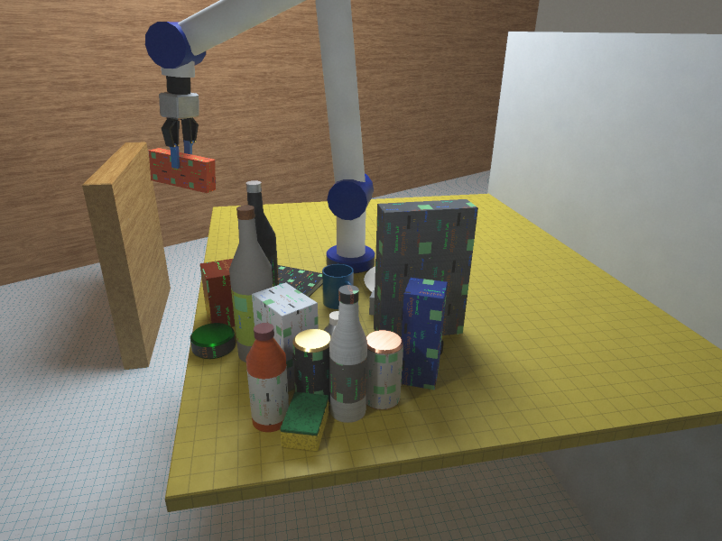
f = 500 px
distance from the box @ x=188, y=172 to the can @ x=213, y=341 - 0.56 metres
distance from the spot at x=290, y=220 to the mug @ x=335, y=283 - 0.62 metres
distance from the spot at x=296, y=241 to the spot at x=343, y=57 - 0.58 metres
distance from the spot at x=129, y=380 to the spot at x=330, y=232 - 1.17 metres
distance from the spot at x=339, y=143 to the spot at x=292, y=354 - 0.57 metres
